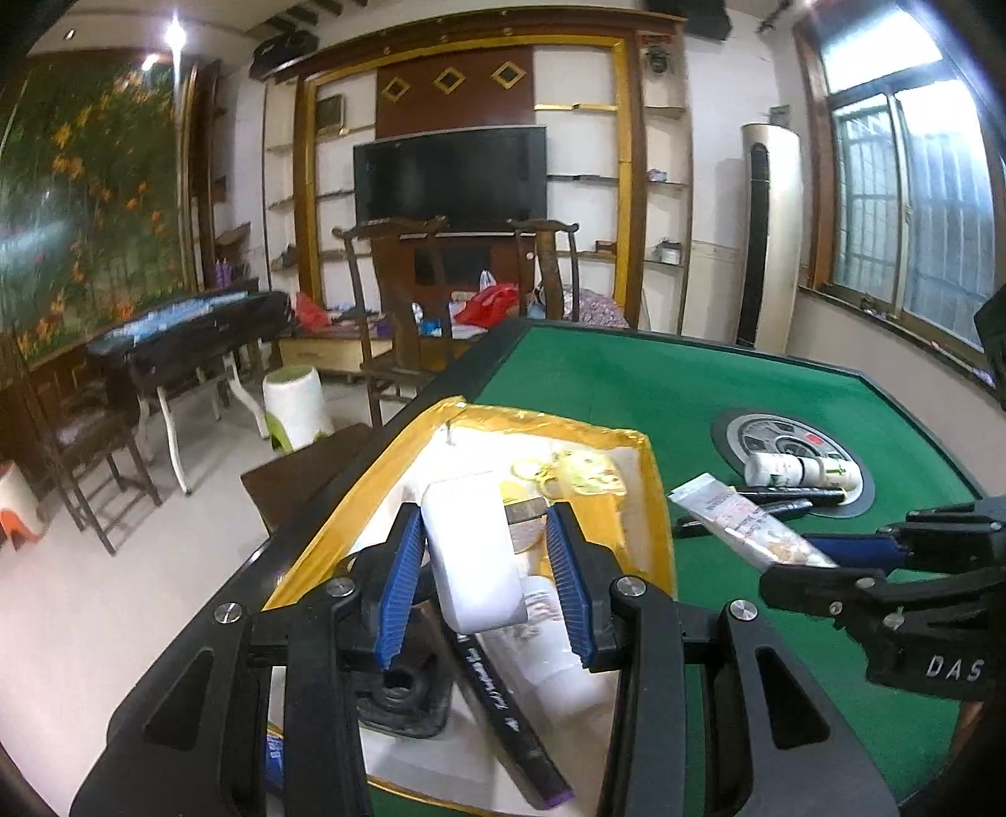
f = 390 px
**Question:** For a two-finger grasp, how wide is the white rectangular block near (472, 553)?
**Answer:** It's about 2.5 cm across.

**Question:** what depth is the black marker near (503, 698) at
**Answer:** Close to 13.7 cm.

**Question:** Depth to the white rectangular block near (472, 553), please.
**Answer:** Looks like 10.8 cm.

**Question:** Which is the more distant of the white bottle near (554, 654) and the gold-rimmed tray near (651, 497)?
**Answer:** The gold-rimmed tray is the farther one.

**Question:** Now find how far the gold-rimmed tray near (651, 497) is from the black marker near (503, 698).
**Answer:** It comes to 15.6 cm.

